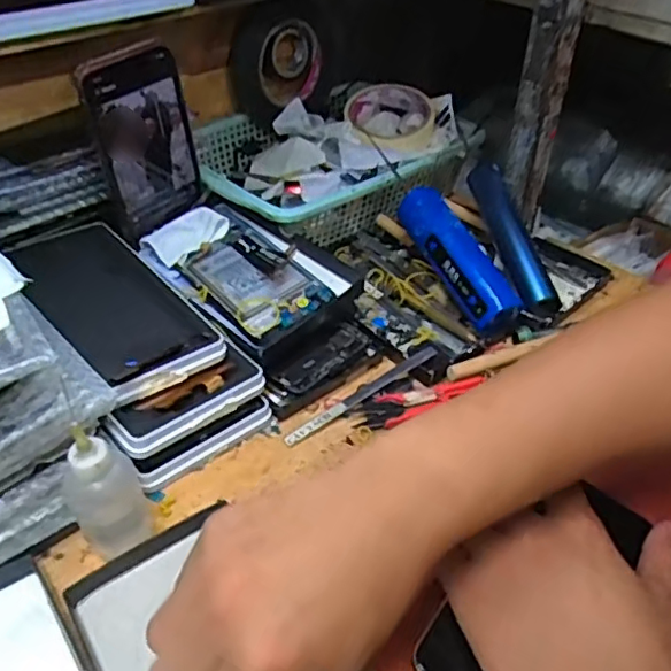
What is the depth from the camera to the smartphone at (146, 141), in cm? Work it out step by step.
Opposite edges: (118, 50), (169, 220)
Actual span parallel to the image plane ≈ 13.4 cm
Apparent span = √((169 - 118)² + (220 - 50)²) = 177 px
Focal length ≈ 670 px
Distance from the camera = focal length · actual span / apparent span = 670 · 13.4 / 177 = 50.7 cm
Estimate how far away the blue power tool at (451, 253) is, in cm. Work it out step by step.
Opposite edges: (405, 195), (507, 326)
Actual span parallel to the image plane ≈ 13.6 cm
Apparent span = √((507 - 405)² + (326 - 195)²) = 166 px
Distance from the camera = focal length · actual span / apparent span = 670 · 13.6 / 166 = 54.9 cm
